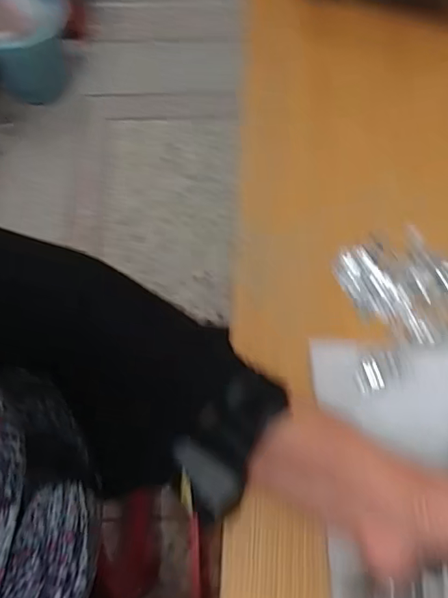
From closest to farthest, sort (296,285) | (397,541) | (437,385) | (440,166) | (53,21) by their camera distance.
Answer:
(397,541) < (437,385) < (440,166) < (296,285) < (53,21)

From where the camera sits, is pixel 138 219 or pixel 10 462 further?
pixel 138 219

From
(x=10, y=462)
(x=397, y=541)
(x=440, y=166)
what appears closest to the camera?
(x=397, y=541)

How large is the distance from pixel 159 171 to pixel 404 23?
91.5cm

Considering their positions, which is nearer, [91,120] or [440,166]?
[440,166]

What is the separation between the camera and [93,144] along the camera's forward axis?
1435 millimetres

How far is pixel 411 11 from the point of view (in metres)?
0.56

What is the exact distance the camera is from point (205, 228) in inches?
50.60

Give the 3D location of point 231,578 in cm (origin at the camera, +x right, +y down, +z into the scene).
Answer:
(0.5, 20.1, 35.8)

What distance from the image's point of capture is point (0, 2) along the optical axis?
1330 mm

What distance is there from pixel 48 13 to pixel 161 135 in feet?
1.56

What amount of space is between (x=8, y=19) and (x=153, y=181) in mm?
628

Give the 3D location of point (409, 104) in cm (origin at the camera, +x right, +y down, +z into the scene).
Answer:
(29.7, -31.2, 78.4)

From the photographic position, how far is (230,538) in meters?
0.36

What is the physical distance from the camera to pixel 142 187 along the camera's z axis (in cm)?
131.9

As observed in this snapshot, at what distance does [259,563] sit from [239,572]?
1.6cm

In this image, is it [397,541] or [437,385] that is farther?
[437,385]

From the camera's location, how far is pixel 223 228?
127.9 cm

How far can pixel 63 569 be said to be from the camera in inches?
15.48

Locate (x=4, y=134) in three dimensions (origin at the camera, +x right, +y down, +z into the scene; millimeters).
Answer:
(-672, -505, 1466)

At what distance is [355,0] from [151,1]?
152.2 cm

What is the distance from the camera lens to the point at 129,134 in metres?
1.47

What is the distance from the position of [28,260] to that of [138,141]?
3.928 ft
